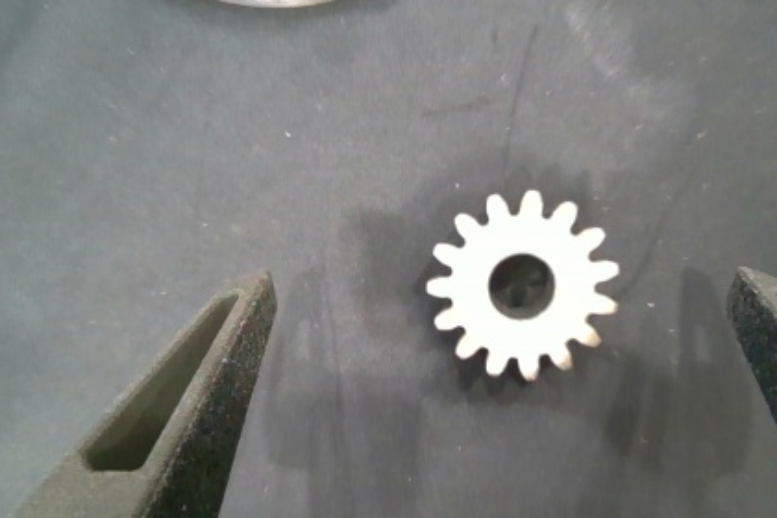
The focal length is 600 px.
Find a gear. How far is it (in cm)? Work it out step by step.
Location: (535, 320)
Endpoints: (522, 198), (522, 374)
Apparent size = 374 - 198 = 176 px
True size ≈ 3.9 cm
Depth = focal length · true size / apparent size = 600 · 3.9 / 176 = 13.3 cm
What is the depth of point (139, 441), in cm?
8.6
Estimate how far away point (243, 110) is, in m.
0.156
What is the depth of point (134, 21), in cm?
15.4
